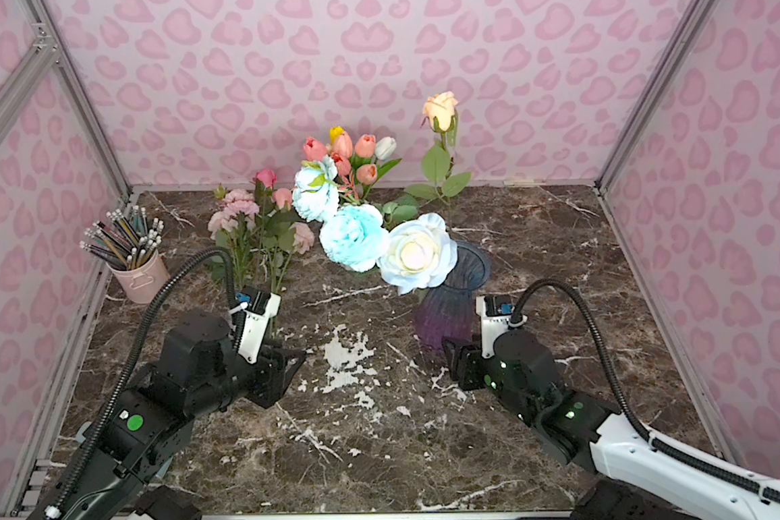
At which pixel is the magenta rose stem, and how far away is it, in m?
(264, 228), 1.108 m
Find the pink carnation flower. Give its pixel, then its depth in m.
(239, 201), 1.067 m
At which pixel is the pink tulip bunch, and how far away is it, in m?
(361, 164), 0.831 m
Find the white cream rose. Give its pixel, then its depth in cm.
(417, 255), 55.3 cm
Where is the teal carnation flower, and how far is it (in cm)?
(355, 234), 55.4 cm
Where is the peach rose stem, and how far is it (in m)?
(440, 110), 0.739 m
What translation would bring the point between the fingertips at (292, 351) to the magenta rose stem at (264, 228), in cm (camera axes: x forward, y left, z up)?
37.4, 9.6, 17.7
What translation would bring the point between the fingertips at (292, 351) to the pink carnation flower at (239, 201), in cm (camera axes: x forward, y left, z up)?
33.3, 14.3, 23.4
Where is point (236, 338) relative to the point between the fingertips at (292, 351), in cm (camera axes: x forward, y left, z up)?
-4.7, 7.2, 2.8
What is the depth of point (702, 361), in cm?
97.5
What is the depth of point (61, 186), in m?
1.027
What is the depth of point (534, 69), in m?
1.038
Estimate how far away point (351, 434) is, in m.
0.860
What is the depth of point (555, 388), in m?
0.639
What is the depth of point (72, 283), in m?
1.069
